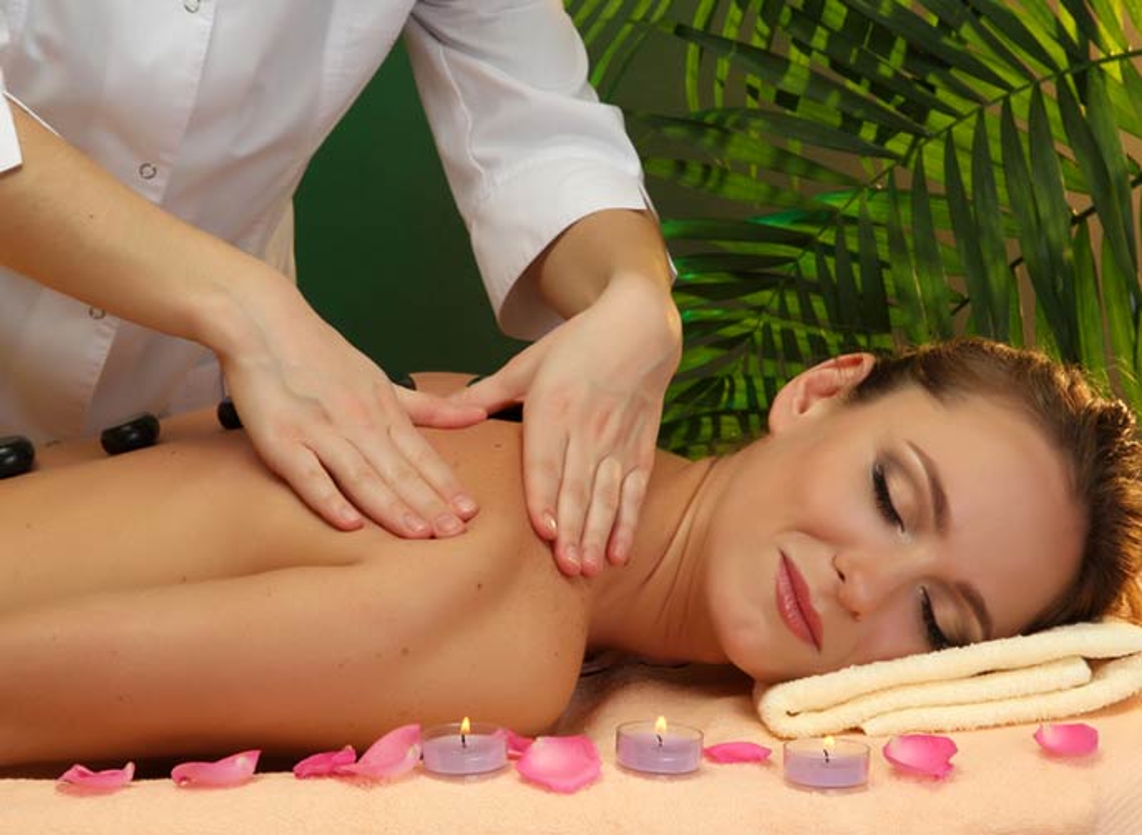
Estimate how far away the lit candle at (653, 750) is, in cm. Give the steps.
Edges: (615, 746), (703, 746)
Physical span ≈ 4.5 cm
Apparent span = 703 − 615 = 88 px
Focal length ≈ 2910 px
Distance = focal length × physical span ÷ apparent span = 2910 × 4.5 ÷ 88 = 148.8 cm
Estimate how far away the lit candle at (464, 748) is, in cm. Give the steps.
Edges: (420, 749), (508, 749)
Physical span ≈ 4.4 cm
Apparent span = 508 − 420 = 88 px
Distance = focal length × physical span ÷ apparent span = 2910 × 4.4 ÷ 88 = 145.5 cm
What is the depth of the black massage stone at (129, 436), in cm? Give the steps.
Edges: (101, 446), (160, 425)
Physical span ≈ 3.6 cm
Apparent span = √((160 − 101)² + (446 − 425)²) = 63 px
Distance = focal length × physical span ÷ apparent span = 2910 × 3.6 ÷ 63 = 166.3 cm
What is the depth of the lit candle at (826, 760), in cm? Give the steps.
Edges: (782, 763), (870, 763)
Physical span ≈ 4.4 cm
Apparent span = 870 − 782 = 88 px
Distance = focal length × physical span ÷ apparent span = 2910 × 4.4 ÷ 88 = 145.5 cm
